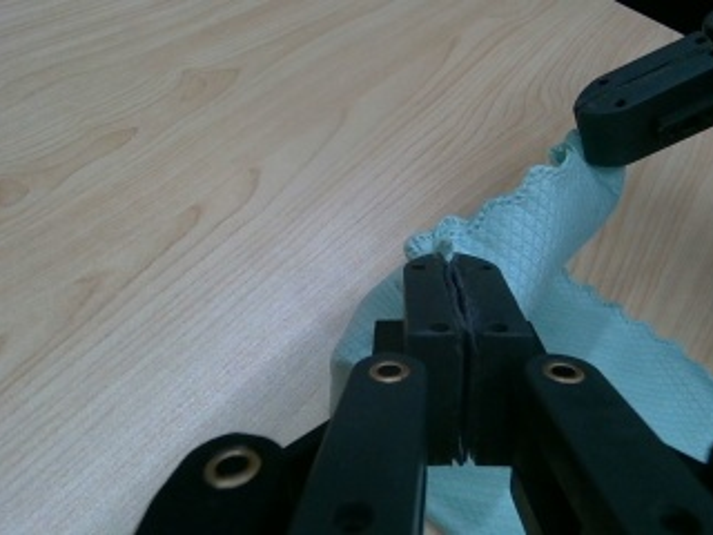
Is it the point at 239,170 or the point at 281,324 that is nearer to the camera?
the point at 281,324

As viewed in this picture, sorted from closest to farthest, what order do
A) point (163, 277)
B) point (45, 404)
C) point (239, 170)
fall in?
point (45, 404) < point (163, 277) < point (239, 170)

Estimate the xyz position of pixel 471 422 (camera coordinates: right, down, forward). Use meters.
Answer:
(0.016, 0.022, 0.066)

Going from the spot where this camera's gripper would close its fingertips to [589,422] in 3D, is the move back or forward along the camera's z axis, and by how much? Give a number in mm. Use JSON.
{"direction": "back", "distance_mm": 63}

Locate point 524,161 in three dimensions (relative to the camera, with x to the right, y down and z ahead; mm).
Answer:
(91, -57, 254)

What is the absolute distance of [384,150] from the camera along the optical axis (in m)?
0.247

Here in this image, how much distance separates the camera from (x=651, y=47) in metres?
0.342

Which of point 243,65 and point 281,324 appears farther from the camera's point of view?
point 243,65

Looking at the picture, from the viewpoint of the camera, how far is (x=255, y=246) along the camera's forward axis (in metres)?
0.206

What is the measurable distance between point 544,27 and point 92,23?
29.2 cm

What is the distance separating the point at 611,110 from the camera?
0.129 meters

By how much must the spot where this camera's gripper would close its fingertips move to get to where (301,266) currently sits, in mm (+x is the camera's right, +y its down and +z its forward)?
(-42, -7, 92)

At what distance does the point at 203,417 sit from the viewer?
16.5cm

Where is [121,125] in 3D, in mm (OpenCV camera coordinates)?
(-111, -67, 237)

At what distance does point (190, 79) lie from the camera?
0.859 feet

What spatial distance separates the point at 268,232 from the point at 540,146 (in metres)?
0.159

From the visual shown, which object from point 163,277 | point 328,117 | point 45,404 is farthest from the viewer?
point 328,117

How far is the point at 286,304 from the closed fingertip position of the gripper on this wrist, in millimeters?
94

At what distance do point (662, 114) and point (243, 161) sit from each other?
17.4cm

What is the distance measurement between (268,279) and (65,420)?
81 millimetres

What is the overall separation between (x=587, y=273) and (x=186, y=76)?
0.746 ft

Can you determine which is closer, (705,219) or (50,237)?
(50,237)

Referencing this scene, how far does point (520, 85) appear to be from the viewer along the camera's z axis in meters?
0.293

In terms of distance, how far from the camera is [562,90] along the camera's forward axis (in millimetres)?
296

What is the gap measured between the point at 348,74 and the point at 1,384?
219mm

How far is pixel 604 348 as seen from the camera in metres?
0.190

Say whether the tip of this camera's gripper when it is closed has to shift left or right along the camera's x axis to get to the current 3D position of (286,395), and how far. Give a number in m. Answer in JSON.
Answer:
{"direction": "left", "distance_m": 0.044}
